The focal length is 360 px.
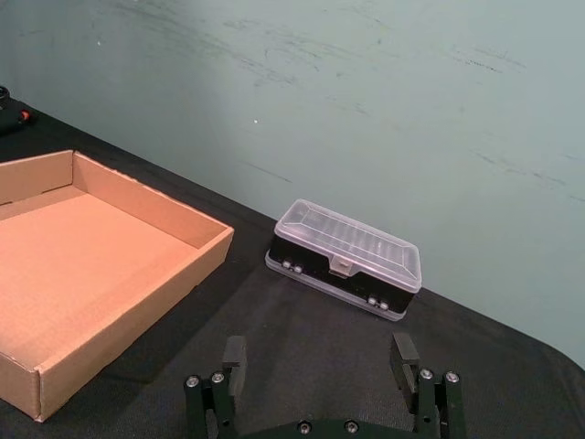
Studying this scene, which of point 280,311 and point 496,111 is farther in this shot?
point 496,111

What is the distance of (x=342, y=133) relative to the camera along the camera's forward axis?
663 millimetres

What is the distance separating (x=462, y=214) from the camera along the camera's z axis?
63.9 centimetres

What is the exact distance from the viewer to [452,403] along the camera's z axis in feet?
0.402

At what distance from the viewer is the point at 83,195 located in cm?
38.1

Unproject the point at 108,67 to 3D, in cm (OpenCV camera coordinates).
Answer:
(-40.4, -33.8, 78.7)

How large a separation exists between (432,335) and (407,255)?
8.5 centimetres

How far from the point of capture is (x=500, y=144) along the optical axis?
1.903ft

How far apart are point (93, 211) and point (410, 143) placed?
50.3 cm

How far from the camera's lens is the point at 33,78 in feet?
2.857

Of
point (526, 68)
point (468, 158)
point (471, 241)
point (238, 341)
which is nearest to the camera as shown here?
point (238, 341)

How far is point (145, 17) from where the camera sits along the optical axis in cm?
71.8

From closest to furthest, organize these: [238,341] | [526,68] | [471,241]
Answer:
[238,341], [526,68], [471,241]

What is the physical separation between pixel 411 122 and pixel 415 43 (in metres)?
0.123

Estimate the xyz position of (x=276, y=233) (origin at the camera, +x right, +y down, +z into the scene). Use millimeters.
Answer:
(-15, 13, 358)

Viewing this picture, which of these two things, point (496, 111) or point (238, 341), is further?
point (496, 111)

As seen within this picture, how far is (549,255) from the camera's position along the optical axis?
0.611 metres

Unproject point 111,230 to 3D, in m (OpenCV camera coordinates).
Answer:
(-0.173, 0.009, 0.345)

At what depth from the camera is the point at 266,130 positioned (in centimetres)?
71.2

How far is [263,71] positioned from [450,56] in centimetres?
32.3

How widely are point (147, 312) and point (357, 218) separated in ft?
1.706

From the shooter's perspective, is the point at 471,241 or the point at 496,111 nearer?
the point at 496,111

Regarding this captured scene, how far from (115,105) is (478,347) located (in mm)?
841
